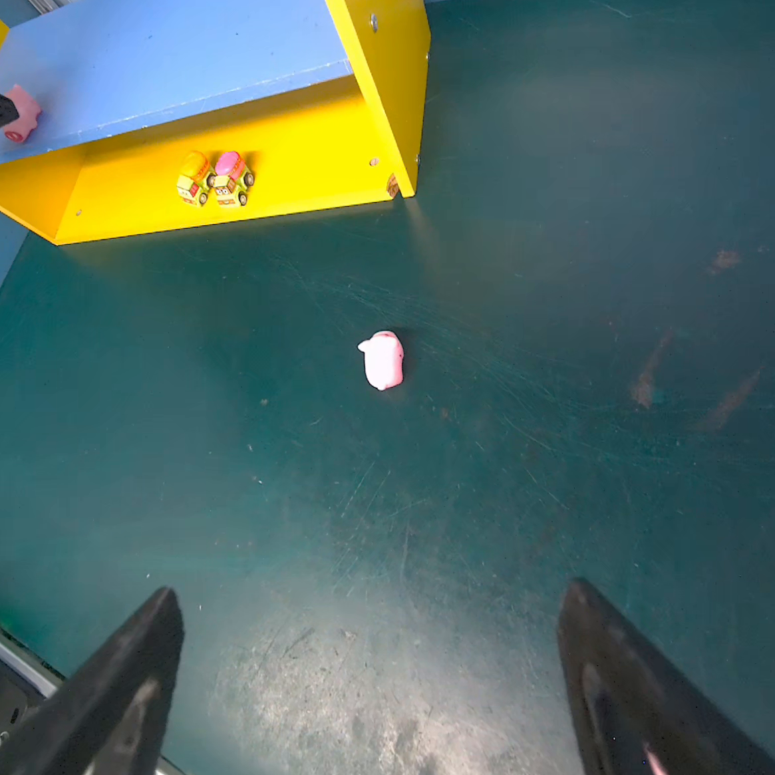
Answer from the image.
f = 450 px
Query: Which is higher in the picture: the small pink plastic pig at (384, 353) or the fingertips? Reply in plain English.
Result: In the picture, the small pink plastic pig at (384, 353) appears higher than the fingertips.
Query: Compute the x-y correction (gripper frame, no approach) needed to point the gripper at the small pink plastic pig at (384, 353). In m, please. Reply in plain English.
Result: You'd move 0.024 m to the right and 0.070 m down.
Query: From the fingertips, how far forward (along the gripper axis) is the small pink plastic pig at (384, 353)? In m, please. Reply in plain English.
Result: 0.254 m forward.
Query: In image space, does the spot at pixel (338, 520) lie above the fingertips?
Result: Yes.
